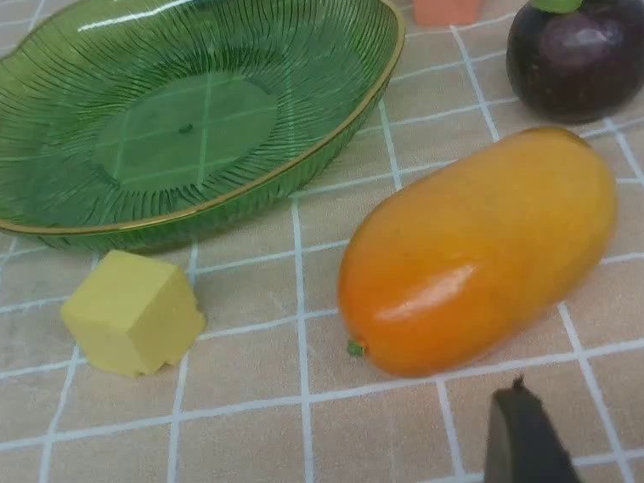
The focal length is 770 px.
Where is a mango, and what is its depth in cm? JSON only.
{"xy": [476, 252], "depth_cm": 24.2}
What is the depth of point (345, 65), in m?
0.406
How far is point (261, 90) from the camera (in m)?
0.431
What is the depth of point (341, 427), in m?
0.264
